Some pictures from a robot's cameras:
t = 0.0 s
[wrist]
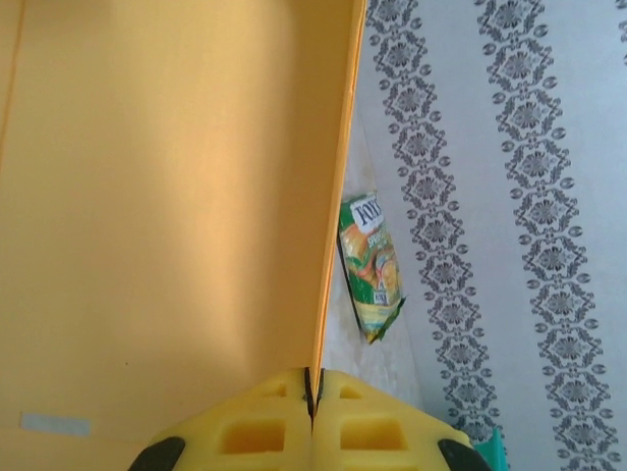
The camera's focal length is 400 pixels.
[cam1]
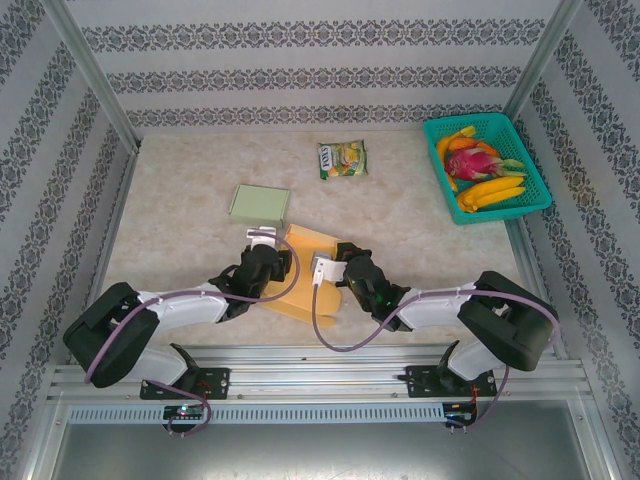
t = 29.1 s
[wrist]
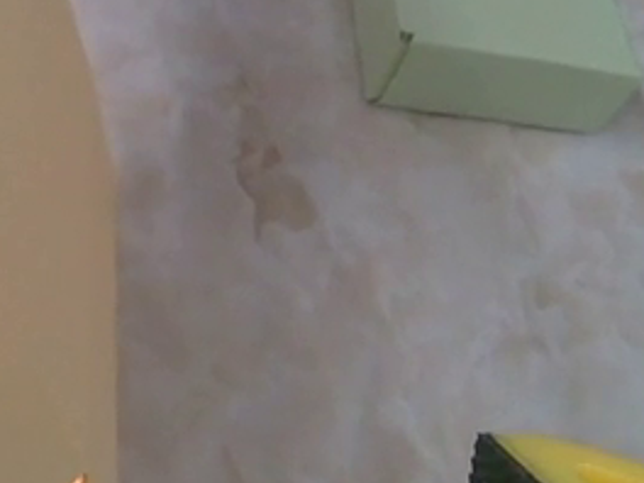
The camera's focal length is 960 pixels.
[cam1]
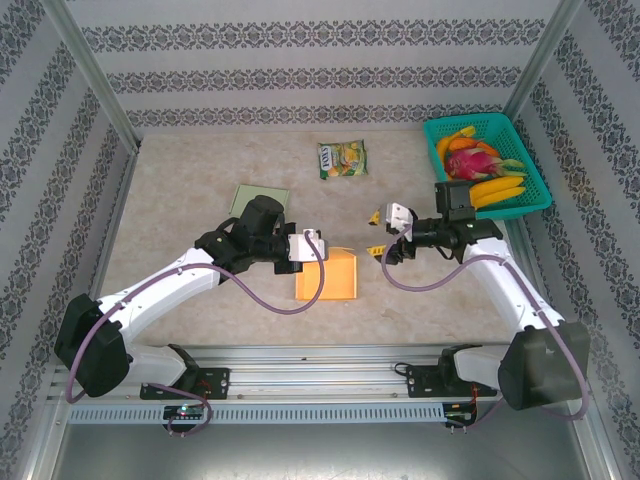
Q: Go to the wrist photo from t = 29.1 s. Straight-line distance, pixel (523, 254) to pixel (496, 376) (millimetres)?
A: about 56 mm
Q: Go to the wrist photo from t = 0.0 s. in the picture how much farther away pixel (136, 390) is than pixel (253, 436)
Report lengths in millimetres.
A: about 55 mm
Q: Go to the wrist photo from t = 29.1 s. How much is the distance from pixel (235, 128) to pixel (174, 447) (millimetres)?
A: about 133 mm
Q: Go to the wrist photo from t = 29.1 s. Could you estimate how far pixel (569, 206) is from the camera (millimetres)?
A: about 416 mm
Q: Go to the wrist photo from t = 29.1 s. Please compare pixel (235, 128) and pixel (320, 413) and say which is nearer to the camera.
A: pixel (320, 413)
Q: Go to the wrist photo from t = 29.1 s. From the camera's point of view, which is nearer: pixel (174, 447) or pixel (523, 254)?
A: pixel (174, 447)
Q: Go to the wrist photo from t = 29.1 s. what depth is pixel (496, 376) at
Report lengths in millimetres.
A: about 362 mm
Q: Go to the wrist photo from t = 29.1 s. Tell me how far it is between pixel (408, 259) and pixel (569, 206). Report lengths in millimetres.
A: about 82 mm
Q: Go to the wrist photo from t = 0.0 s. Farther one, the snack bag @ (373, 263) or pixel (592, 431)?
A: pixel (592, 431)
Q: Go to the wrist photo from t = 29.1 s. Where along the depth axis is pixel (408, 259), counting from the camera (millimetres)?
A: about 377 mm
